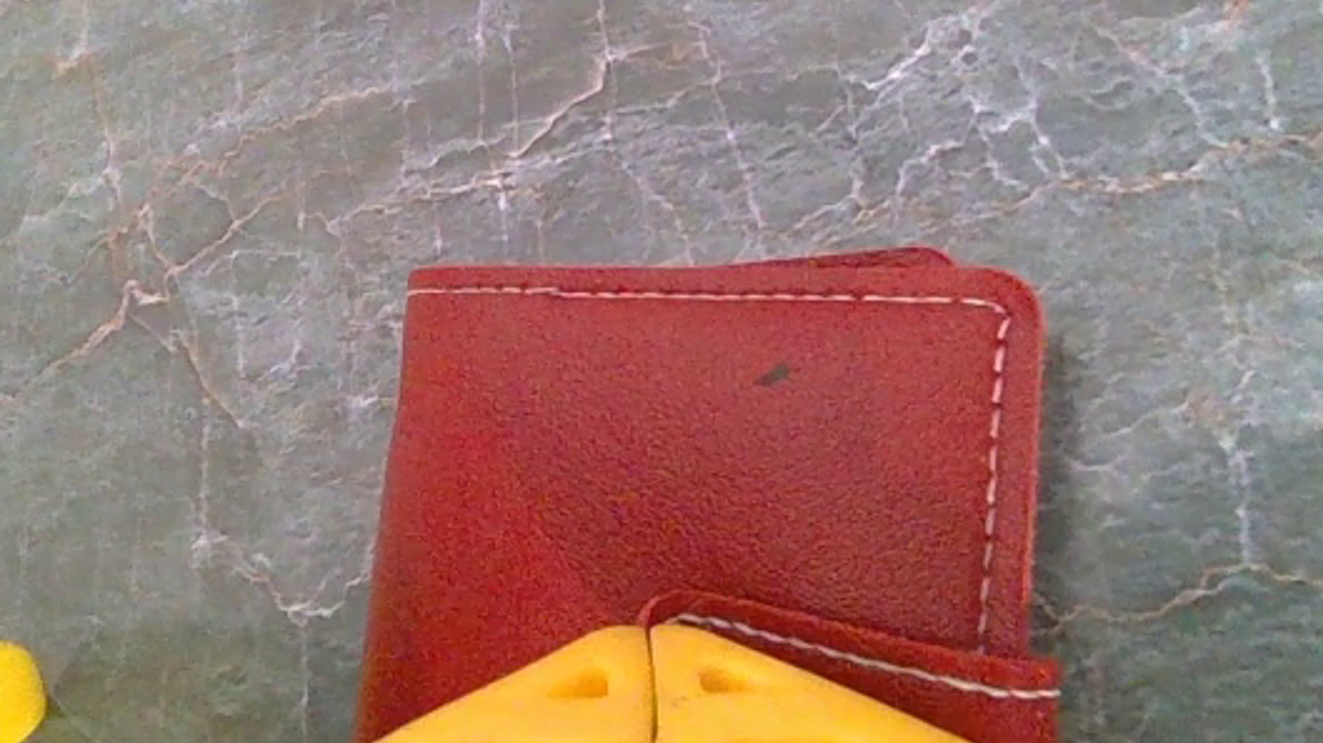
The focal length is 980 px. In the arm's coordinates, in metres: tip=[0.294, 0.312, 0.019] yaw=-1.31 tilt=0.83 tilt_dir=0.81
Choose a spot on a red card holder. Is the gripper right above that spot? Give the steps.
Red card holder: pixel (794, 444)
Going straight down, the gripper lands at: (701, 670)
Offset right in the image ≈ 0.013 m
Offset up in the image ≈ 0.021 m
Image right, in the arm's axes = (cos(yaw), sin(yaw)) = (cos(-1.31), sin(-1.31)) = (0.258, -0.966)
Image up, in the arm's axes = (-sin(yaw), cos(yaw)) = (0.966, 0.258)
Move = offset right × image right + offset up × image up = 0.013 × (0.258, -0.966) + 0.021 × (0.966, 0.258) = (0.024, -0.007) m
Goal = tip + move = (0.294, 0.312) + (0.024, -0.007) = (0.318, 0.305) m
Length of the move = √(0.024² + (-0.007)²) = 0.025 m
Lined up (within 0.02 m)? 0.025 ≥ 0.02, so no
